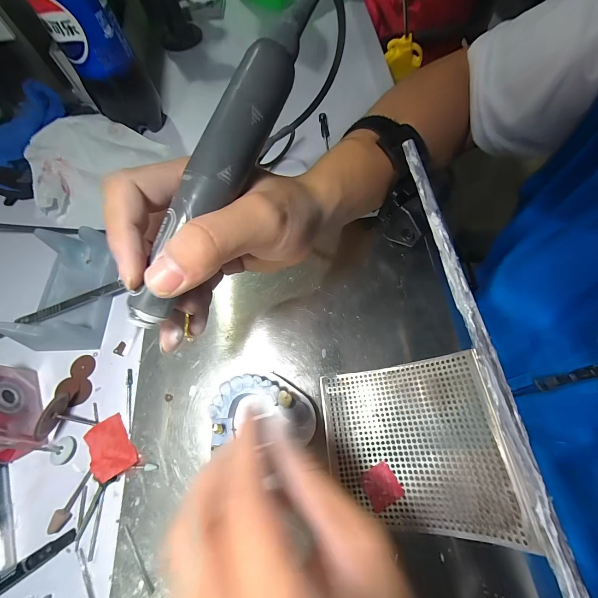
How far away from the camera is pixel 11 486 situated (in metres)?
0.203

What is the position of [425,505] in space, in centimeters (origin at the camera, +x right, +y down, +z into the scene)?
(7.7, 12.6, 17.0)

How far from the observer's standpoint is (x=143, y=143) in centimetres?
32.8

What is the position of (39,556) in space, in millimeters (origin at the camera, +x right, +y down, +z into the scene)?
(-172, 170, 184)

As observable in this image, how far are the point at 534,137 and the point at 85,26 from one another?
39.7 centimetres

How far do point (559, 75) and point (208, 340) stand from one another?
12.82 inches

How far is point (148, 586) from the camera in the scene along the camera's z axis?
0.586ft

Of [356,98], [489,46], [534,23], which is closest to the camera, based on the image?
[534,23]

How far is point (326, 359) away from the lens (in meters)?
0.229

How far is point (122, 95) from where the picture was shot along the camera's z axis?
30.4cm

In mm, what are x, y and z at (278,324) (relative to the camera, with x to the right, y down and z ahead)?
(-18, 22, 242)

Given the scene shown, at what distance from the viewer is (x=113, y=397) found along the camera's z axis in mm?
227

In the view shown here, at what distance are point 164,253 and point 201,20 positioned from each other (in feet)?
1.754

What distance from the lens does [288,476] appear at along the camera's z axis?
123mm

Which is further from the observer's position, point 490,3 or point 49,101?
point 490,3

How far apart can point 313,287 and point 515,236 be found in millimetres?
202

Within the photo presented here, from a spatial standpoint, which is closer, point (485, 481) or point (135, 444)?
point (485, 481)

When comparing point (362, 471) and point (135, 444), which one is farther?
point (135, 444)

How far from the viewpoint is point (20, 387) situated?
219 millimetres

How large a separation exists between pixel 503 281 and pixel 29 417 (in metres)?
0.398

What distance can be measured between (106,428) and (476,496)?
25.3 cm

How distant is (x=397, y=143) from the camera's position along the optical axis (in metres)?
0.218

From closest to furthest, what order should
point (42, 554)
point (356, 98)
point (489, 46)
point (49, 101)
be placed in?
point (42, 554)
point (489, 46)
point (49, 101)
point (356, 98)
